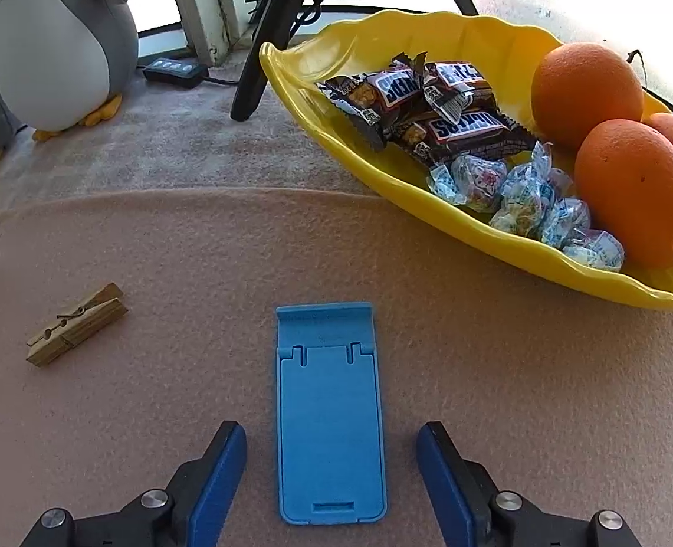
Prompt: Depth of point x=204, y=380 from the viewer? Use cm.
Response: 12.8 centimetres

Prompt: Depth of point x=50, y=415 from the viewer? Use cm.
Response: 11.9 centimetres

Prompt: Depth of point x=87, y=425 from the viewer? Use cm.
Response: 11.7 centimetres

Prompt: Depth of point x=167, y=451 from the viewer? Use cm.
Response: 11.4 centimetres

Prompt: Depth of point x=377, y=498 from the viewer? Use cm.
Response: 10.2 centimetres

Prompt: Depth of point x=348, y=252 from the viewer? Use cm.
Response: 15.4 centimetres

